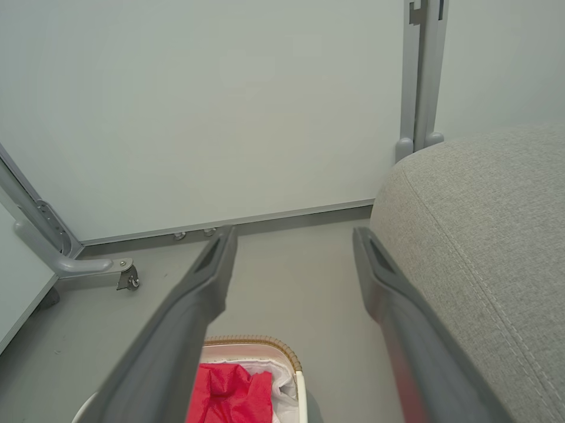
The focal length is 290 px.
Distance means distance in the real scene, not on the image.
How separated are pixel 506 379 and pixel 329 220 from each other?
2.352 ft

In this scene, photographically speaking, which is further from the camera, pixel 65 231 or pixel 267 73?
pixel 65 231

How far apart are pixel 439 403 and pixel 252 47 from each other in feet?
2.185

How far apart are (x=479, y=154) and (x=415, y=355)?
0.369 m

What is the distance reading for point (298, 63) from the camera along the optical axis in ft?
2.010

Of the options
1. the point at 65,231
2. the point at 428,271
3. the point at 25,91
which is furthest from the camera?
the point at 65,231

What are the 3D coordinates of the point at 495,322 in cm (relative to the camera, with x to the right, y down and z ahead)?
(16.2, 8.4, 20.6)

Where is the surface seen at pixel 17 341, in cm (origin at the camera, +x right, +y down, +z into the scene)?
(-71.3, 34.9, 72.1)

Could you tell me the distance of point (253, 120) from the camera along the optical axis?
0.679 metres

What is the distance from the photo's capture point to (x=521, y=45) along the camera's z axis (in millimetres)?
573

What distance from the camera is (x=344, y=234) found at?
32.38 inches

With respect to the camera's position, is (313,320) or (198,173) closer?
(313,320)

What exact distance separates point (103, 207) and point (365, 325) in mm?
775

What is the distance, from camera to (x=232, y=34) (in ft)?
1.929

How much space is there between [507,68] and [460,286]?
0.596 meters

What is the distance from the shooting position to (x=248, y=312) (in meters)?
0.668

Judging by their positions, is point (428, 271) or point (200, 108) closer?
point (428, 271)

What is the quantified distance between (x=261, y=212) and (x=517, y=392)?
27.35 inches

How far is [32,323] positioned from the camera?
0.767 meters

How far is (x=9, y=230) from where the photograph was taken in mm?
684

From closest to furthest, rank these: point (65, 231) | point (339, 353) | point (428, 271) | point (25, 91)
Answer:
point (428, 271), point (339, 353), point (25, 91), point (65, 231)

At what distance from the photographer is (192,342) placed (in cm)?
7.2

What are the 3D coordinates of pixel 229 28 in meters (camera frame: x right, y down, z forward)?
(-0.102, -0.357, 0.581)
